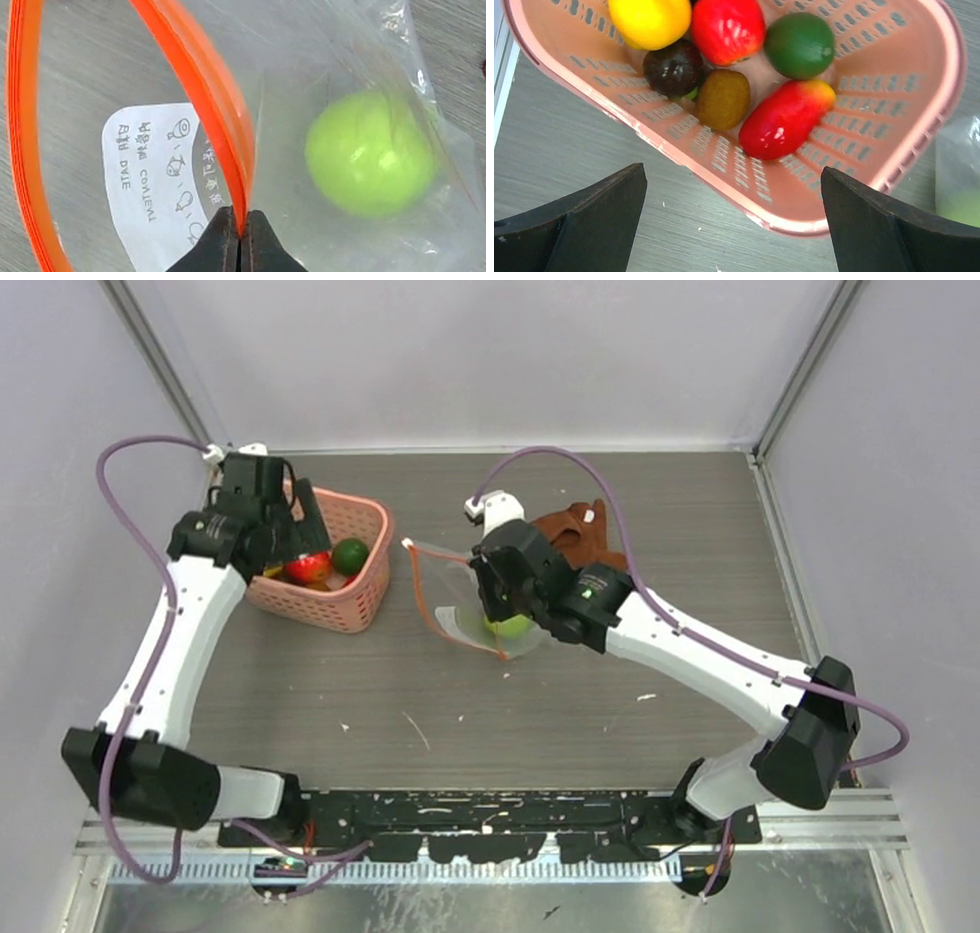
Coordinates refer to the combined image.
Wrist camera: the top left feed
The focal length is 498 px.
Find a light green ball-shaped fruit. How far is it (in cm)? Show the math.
Pixel: (371, 155)
Edge pixels: (336, 102), (399, 211)
Size in pixels = sqrt((399 - 336)^2 + (211 - 102)^2) = 126 px
Physical size ≈ 8.7 cm
Distance = focal length * physical size / size in pixels = 498 * 8.7 / 126 = 34.4 cm
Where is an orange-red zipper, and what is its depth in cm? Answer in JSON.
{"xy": [172, 29], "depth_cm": 12.4}
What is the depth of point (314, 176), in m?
0.346
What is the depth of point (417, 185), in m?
0.329
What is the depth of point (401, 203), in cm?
33.2
